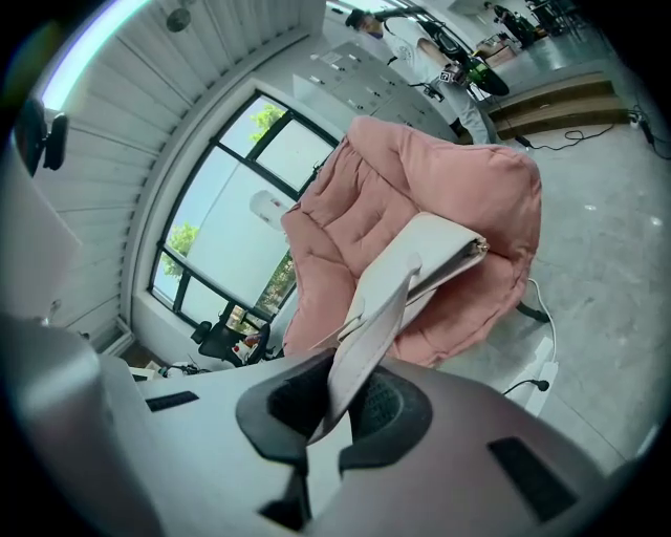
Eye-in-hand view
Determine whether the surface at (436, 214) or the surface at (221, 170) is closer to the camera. the surface at (436, 214)
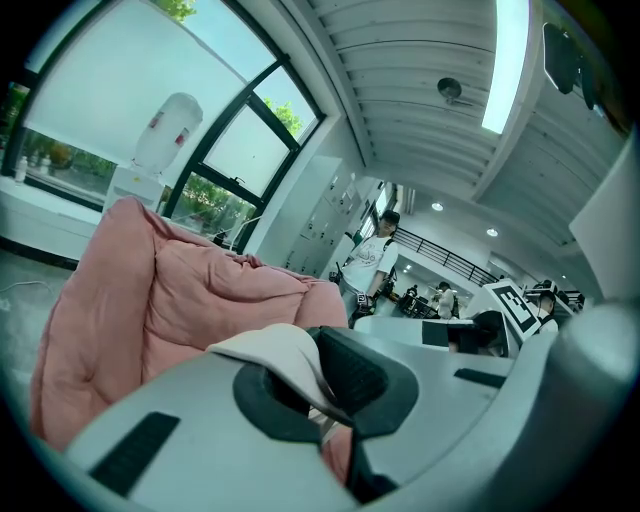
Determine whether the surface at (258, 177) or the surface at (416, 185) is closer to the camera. the surface at (258, 177)
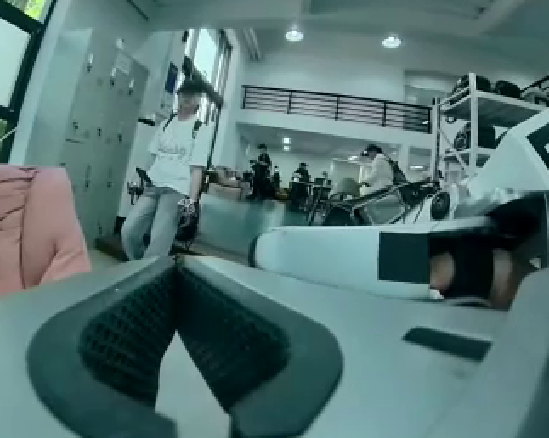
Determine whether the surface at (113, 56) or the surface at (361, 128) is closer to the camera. the surface at (113, 56)
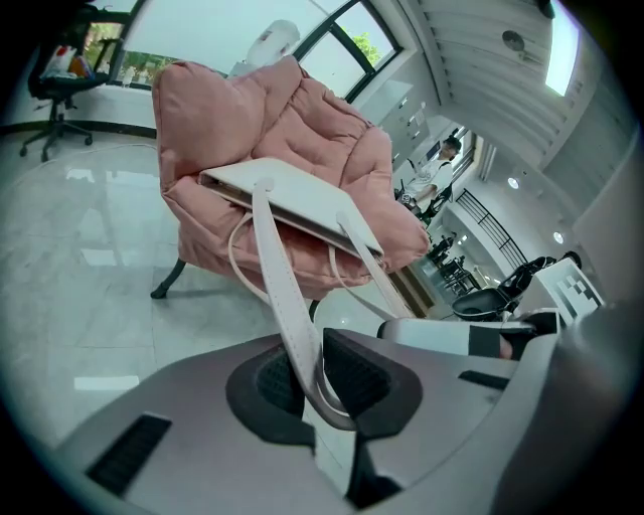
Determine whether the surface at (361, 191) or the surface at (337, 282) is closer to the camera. the surface at (337, 282)
